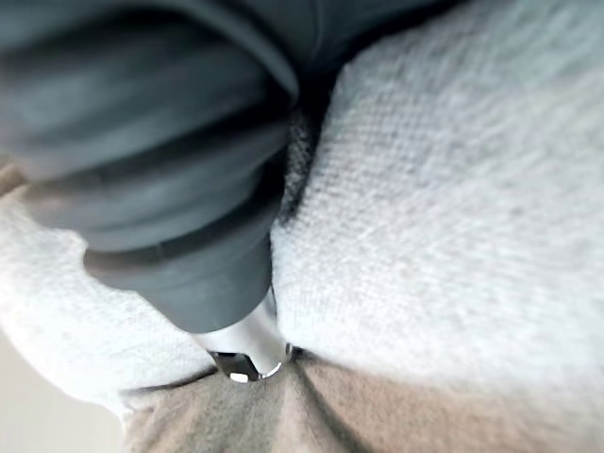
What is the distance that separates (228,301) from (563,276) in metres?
0.084

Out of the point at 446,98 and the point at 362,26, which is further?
the point at 446,98

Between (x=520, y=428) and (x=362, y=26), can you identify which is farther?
(x=520, y=428)

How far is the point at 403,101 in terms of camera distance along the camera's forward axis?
8.1cm

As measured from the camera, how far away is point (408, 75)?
3.12 inches

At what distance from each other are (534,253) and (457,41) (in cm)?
5.4

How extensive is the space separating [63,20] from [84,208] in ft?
0.102

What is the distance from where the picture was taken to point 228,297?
8.6cm

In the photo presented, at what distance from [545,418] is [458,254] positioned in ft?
0.152

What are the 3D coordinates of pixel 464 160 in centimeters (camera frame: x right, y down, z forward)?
(4.3, -2.0, 7.2)

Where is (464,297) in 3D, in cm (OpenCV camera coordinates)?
(4.8, 1.7, 8.0)

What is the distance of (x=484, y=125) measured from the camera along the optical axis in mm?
68

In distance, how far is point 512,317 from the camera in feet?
0.234

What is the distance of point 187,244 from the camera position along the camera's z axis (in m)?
0.069

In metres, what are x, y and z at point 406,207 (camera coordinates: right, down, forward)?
(0.034, -0.010, 0.087)

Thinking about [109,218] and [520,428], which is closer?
[109,218]

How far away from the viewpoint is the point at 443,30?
71mm

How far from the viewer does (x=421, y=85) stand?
0.252 feet

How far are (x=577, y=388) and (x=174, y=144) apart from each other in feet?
0.336

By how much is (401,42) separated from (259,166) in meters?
0.043

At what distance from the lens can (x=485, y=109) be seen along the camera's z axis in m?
0.067
